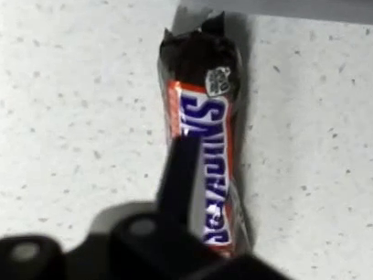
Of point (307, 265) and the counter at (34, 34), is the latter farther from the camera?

no

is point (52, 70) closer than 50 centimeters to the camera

yes

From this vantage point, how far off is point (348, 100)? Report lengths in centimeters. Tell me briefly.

Point (348, 100) lies at roughly 27.7 centimeters from the camera.

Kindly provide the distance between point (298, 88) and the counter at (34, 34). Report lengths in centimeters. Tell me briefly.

The 3D distance between point (298, 88) and the counter at (34, 34) comes to 10.7 centimeters.

